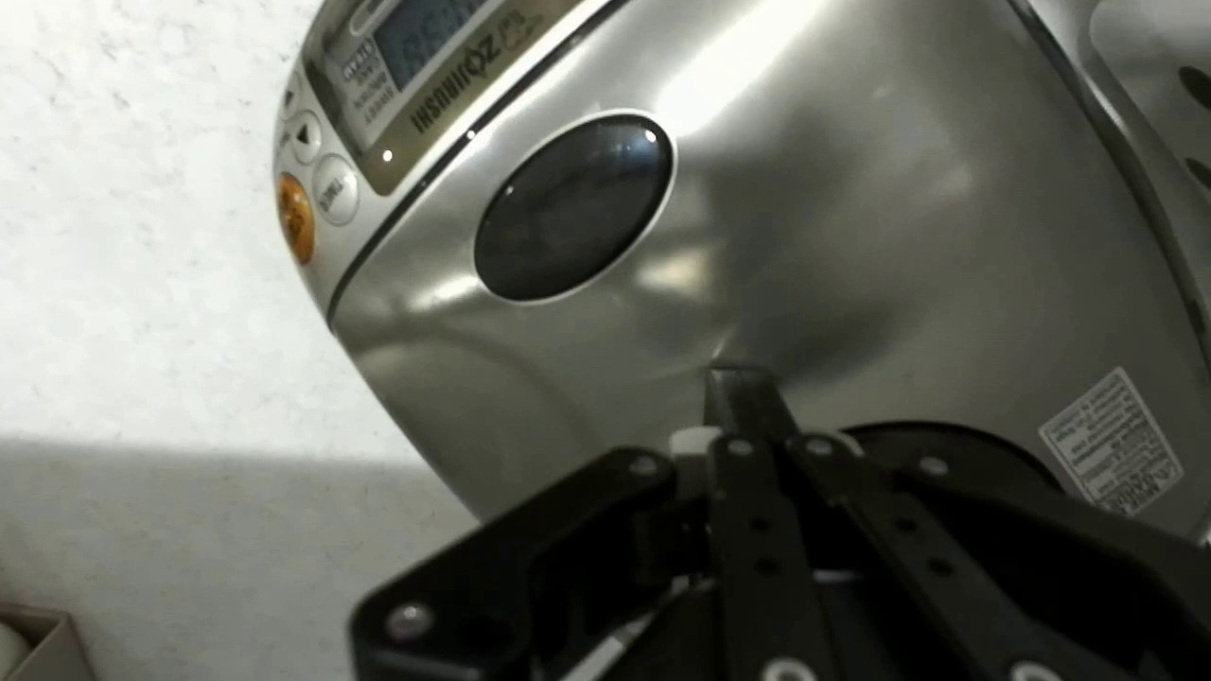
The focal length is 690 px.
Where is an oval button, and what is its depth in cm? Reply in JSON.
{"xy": [572, 208], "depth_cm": 16.6}
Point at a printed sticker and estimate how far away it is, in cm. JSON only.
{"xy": [1112, 439], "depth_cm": 18.1}
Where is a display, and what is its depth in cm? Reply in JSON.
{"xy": [426, 43], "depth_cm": 18.0}
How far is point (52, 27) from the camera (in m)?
0.354
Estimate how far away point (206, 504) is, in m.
0.498
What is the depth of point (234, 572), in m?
0.528
